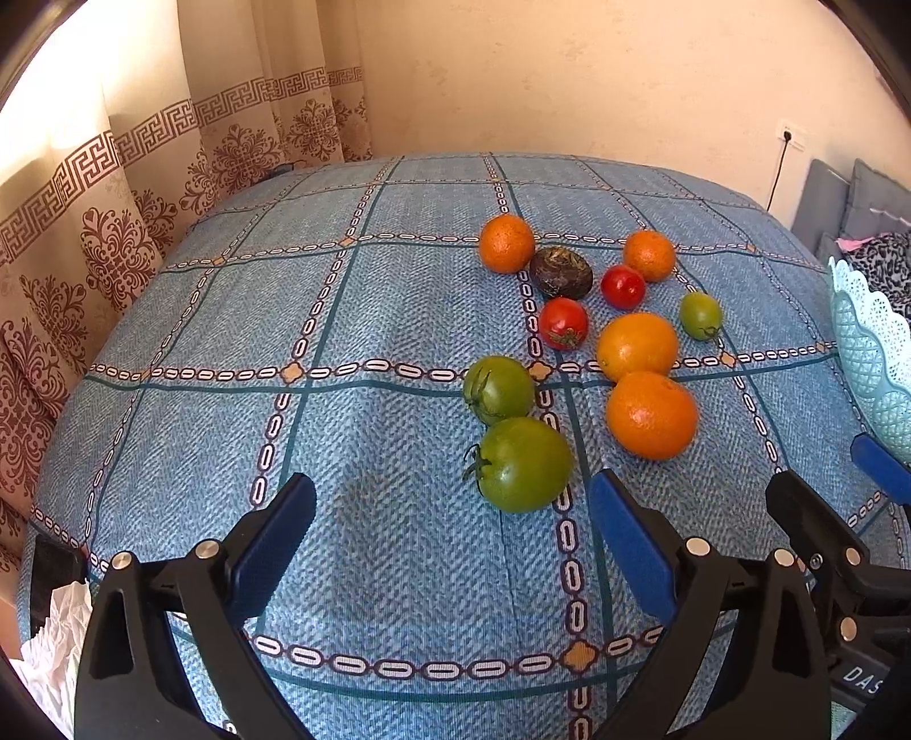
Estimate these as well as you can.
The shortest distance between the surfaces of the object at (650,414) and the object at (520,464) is 0.026 m.
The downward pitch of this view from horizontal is 51°.
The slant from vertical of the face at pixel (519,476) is 56°.
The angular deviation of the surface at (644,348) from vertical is 58°.
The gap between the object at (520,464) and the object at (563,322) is 0.061 m.
